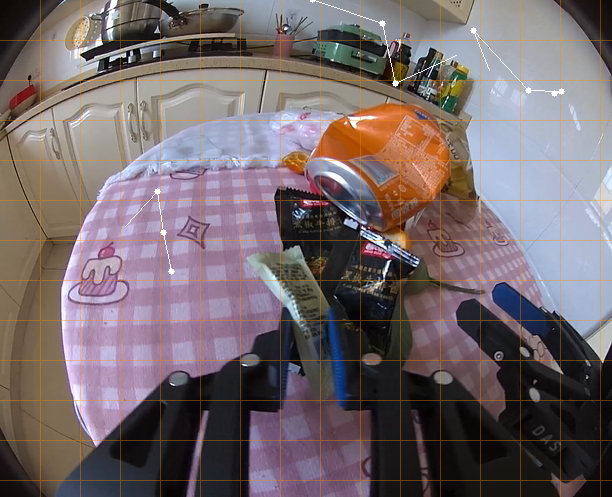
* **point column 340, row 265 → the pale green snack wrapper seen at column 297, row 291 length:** 3.2 cm
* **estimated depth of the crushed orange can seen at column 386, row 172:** 13.1 cm
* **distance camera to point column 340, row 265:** 13.1 cm
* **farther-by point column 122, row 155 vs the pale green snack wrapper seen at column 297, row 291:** 46.5 cm
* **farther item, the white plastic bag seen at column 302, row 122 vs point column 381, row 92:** point column 381, row 92
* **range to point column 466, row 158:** 18.6 cm
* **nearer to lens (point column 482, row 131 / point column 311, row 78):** point column 311, row 78
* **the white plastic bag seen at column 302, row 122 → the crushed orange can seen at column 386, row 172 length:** 16.6 cm
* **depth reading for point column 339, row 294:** 12.5 cm
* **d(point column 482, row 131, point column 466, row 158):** 81.8 cm
